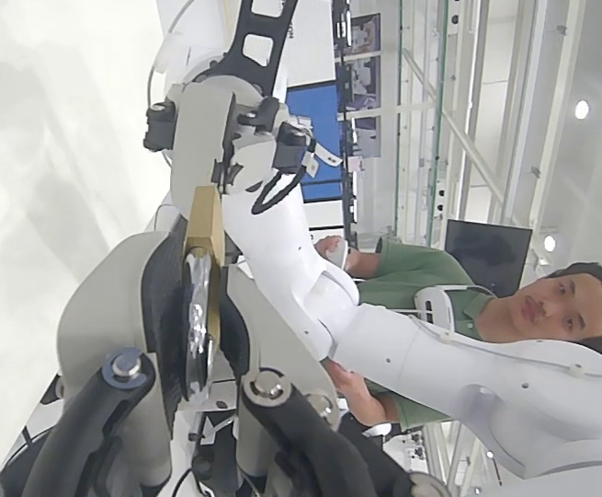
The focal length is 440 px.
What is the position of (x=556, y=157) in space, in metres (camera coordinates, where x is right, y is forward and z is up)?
(2.661, 5.283, 0.955)

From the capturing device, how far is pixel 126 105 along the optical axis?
62.1cm

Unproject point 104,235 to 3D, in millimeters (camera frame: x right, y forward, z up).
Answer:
(-255, 542, 19)

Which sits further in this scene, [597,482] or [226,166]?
[597,482]

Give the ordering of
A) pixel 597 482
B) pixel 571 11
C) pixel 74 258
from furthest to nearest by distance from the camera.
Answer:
1. pixel 571 11
2. pixel 74 258
3. pixel 597 482

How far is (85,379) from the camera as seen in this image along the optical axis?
0.078 m

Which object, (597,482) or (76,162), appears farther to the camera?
(76,162)

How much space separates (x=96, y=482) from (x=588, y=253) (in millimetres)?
5739

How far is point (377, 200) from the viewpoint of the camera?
6.493 m

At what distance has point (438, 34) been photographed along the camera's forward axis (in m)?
5.541

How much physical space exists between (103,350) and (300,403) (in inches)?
1.57

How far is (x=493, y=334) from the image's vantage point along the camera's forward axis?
3.680 ft

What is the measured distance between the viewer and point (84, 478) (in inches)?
2.50

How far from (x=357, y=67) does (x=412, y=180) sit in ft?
5.570

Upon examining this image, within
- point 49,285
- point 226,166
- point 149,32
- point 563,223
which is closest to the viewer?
point 226,166

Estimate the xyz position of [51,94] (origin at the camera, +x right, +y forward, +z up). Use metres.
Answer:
(-0.264, 0.433, 0.169)

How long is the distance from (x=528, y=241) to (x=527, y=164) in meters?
1.648

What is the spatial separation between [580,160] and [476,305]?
4523 mm

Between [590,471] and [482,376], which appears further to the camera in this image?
[482,376]

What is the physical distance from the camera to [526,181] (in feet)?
18.462

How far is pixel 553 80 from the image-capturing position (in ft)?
16.307

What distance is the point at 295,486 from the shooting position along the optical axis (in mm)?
74

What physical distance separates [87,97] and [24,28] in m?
0.125
